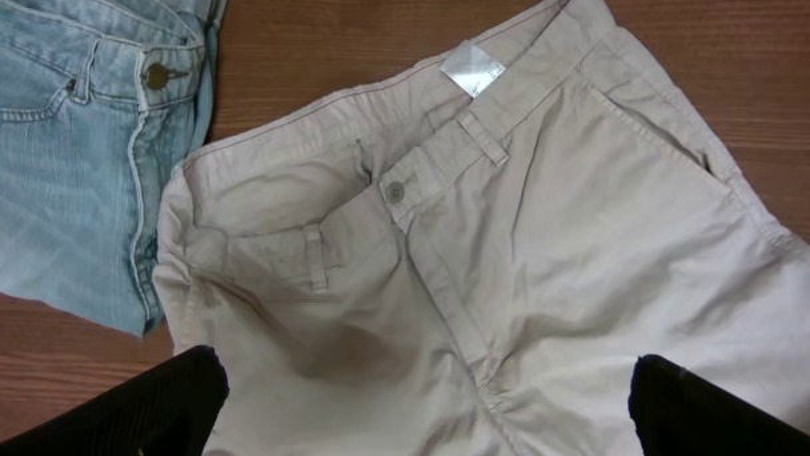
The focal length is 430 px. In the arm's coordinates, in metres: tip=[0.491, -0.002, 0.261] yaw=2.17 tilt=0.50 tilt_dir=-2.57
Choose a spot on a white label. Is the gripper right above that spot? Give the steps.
White label: at (469, 64)
Going straight down, the gripper lands at: (422, 271)
Offset right in the picture ≈ 0.038 m
Offset up in the picture ≈ 0.175 m
Picture right, in the arm's axes = (cos(yaw), sin(yaw)) = (cos(2.17), sin(2.17)) = (-0.564, 0.826)
Picture up, in the arm's axes = (-sin(yaw), cos(yaw)) = (-0.826, -0.564)
Move = offset right × picture right + offset up × picture up = 0.038 × (-0.564, 0.826) + 0.175 × (-0.826, -0.564) = (-0.166, -0.067) m
Goal = tip + move = (0.491, -0.002) + (-0.166, -0.067) = (0.325, -0.069) m
Length of the move = √((-0.166)² + (-0.067)²) = 0.179 m
Lined up (within 0.02 m)? 0.179 ≥ 0.02, so no
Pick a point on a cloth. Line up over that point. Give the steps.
Cloth: at (440, 248)
Going straight down, the gripper lands at: (422, 271)
Offset right in the picture ≈ 0.014 m
Offset up in the picture ≈ 0.019 m
Picture right, in the arm's axes = (cos(yaw), sin(yaw)) = (cos(2.17), sin(2.17)) = (-0.564, 0.826)
Picture up, in the arm's axes = (-sin(yaw), cos(yaw)) = (-0.826, -0.564)
Move = offset right × picture right + offset up × picture up = 0.014 × (-0.564, 0.826) + 0.019 × (-0.826, -0.564) = (-0.024, 0.001) m
Goal = tip + move = (0.491, -0.002) + (-0.024, 0.001) = (0.467, -0.001) m
Length of the move = √((-0.024)² + 0.001²) = 0.024 m
Lined up already (within 0.02 m)? 0.024 ≥ 0.02, so no
